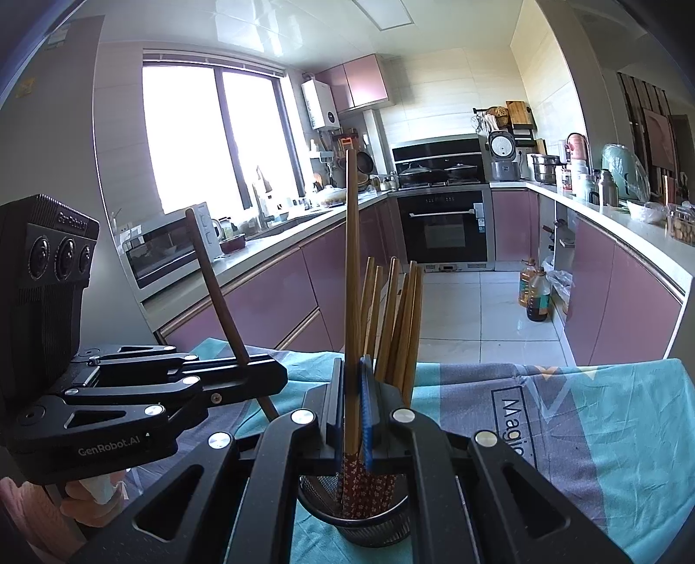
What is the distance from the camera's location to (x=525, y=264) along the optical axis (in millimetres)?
1958

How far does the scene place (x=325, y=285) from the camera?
1343 mm

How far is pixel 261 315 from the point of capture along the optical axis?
3.045 ft

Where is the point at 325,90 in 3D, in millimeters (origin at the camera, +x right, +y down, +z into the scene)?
(-235, -2041, 1987)

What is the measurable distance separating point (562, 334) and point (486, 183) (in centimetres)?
133.0

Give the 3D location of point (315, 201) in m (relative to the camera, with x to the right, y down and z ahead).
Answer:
(-0.276, -0.798, 2.041)

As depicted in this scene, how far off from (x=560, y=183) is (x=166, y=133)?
242.1 centimetres

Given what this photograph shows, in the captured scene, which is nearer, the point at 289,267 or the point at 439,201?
the point at 289,267

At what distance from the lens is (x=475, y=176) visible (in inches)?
78.00

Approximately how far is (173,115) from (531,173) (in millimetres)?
2644

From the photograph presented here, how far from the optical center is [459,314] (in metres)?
1.699

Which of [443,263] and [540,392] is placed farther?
[443,263]

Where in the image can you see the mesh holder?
(361, 526)

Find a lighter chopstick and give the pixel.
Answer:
(352,278)

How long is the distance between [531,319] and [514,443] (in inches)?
62.39

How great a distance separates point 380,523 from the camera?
108 mm

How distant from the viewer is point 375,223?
204.9 cm

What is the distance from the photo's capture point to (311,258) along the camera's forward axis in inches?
48.35

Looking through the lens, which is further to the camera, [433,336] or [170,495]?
[433,336]
